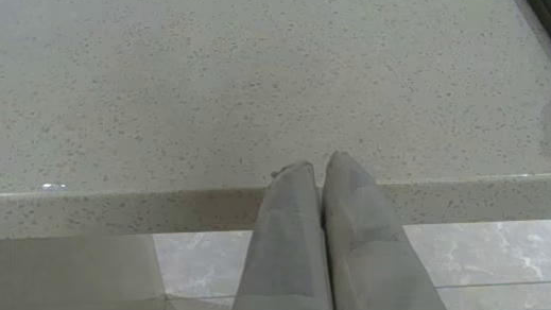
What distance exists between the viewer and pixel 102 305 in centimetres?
87.7

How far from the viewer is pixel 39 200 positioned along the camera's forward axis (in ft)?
1.374

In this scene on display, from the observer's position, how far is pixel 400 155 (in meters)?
0.452

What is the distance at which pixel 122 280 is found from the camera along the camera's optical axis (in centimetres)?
100.8

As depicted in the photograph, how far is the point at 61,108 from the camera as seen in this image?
0.490 meters

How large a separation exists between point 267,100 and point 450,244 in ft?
3.694

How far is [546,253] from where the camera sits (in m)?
1.505

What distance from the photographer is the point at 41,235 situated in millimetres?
436

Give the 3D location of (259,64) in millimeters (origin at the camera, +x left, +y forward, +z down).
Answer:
(13, 541, -69)

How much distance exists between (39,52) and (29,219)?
0.578 feet

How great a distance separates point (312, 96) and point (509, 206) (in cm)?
15.7

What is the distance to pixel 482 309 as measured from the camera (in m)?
1.398

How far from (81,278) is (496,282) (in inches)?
38.00

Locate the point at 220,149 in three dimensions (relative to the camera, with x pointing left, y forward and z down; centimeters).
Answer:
(3.7, 45.7, -0.3)

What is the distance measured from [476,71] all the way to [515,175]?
122 mm

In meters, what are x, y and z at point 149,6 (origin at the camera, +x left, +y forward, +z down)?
(0.111, 0.613, -0.128)

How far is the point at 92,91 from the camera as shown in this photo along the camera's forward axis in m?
0.508
